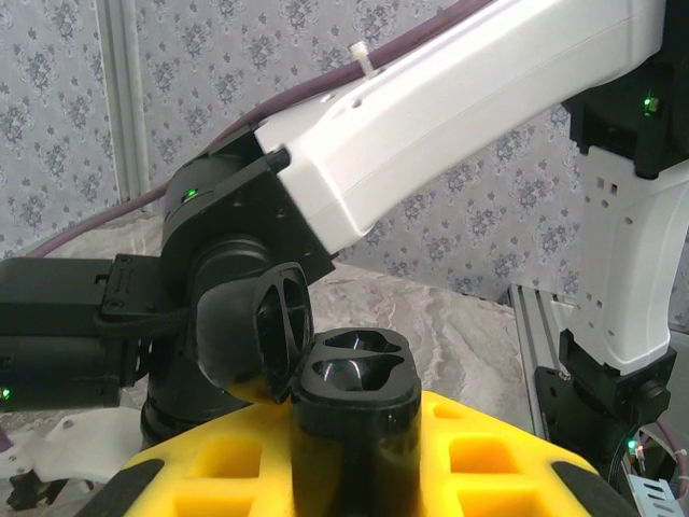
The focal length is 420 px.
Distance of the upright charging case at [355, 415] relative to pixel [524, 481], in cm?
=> Approx. 2.5cm
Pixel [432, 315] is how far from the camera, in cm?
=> Approx. 61.6cm
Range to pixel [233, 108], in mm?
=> Approx. 717mm
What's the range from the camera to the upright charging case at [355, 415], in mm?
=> Approx. 57mm
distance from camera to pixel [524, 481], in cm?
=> Approx. 5.7cm
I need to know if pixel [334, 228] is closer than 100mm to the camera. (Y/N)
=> N
